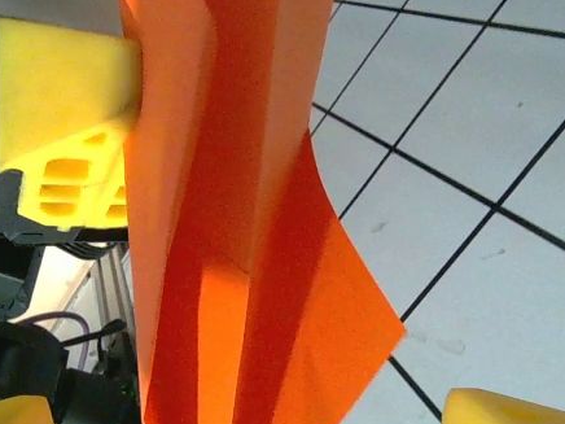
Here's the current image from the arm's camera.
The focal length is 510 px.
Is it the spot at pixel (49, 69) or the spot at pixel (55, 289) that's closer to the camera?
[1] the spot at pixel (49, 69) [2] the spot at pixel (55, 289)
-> [1] the spot at pixel (49, 69)
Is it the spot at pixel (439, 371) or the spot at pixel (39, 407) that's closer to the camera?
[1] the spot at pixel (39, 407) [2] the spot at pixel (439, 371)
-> [1] the spot at pixel (39, 407)
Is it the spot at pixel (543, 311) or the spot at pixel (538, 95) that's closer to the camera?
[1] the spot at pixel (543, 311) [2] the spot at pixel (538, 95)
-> [1] the spot at pixel (543, 311)
